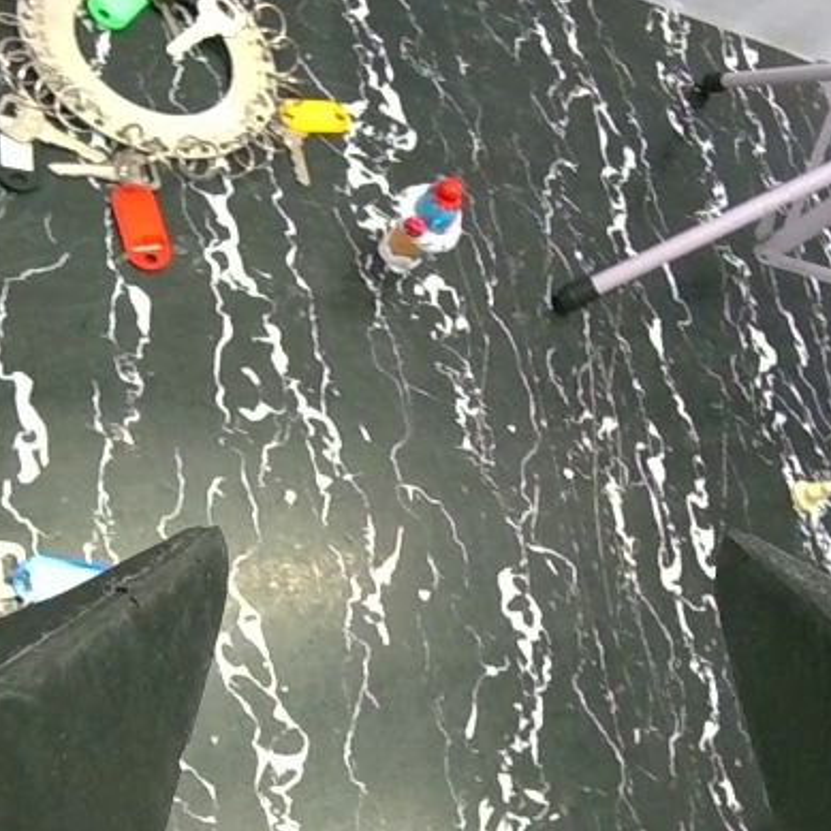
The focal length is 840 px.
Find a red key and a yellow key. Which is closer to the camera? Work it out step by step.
Red key: at (137, 214), depth ≈ 43.2 cm
Yellow key: at (304, 114), depth ≈ 51.2 cm
Compare the depths: 43.2 < 51.2
Closer to the camera: red key
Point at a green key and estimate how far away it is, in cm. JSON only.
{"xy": [114, 3], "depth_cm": 46.5}
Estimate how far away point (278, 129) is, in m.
0.50
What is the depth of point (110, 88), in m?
0.45
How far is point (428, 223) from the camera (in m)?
0.47
